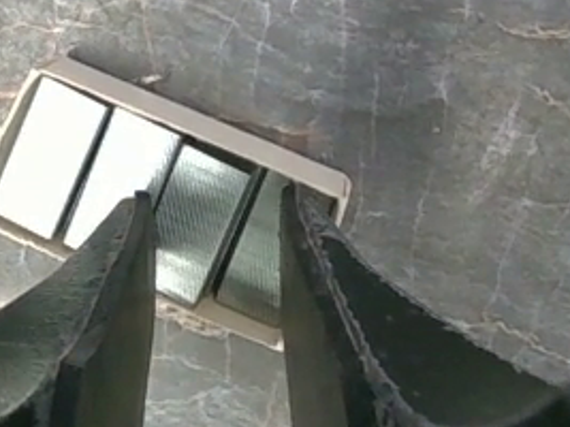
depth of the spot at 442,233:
16.3 cm
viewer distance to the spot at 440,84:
15.5 cm
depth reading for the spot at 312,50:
15.5 cm
